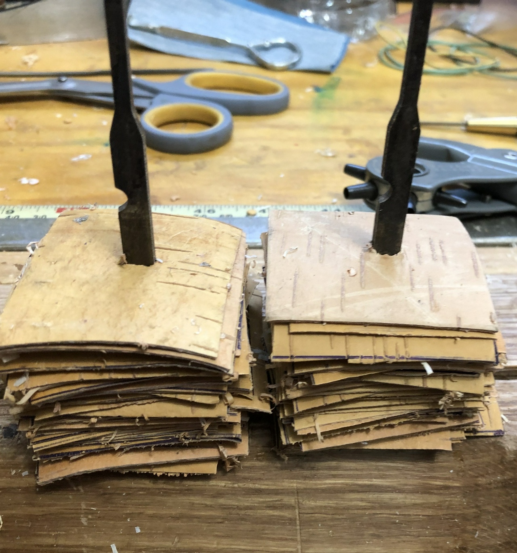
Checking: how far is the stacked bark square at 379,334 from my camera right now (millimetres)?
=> The depth is 209 mm.
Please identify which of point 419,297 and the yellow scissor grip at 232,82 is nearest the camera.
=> Point 419,297, it seems.
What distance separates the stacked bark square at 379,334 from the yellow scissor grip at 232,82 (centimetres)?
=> That's roughly 19.9 cm.
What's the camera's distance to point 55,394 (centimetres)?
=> Point 55,394 sits about 20.2 cm away.
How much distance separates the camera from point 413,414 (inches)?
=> Around 8.6 in.
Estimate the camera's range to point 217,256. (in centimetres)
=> Its depth is about 22.4 cm.
